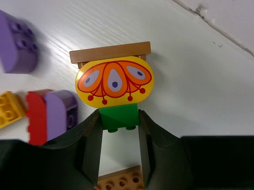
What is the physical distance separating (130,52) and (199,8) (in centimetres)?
9.4

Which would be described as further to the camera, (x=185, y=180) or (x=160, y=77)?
(x=160, y=77)

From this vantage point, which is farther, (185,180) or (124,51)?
(124,51)

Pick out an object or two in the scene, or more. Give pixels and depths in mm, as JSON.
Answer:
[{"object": "purple brick", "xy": [16, 47], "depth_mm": 143}, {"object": "tan plate", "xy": [110, 52], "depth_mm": 123}, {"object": "green brick", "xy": [119, 115], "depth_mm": 132}]

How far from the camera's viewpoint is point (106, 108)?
13.0 cm

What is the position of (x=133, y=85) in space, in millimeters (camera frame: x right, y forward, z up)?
(4, 126, 8)

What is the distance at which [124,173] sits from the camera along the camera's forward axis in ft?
0.585

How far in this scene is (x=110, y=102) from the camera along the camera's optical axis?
0.127 meters

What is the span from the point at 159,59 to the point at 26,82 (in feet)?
0.507

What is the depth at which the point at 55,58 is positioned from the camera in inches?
6.80

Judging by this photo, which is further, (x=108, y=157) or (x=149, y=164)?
(x=108, y=157)

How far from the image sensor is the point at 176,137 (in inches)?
3.28

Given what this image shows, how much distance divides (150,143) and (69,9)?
0.163 m

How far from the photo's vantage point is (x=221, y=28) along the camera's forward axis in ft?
0.514

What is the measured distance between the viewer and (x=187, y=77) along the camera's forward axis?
0.167 metres

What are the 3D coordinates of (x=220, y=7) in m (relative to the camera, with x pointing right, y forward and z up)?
(0.092, 0.153, 0.088)

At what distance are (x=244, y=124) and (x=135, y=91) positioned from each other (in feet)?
0.441

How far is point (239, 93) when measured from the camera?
16.6 centimetres
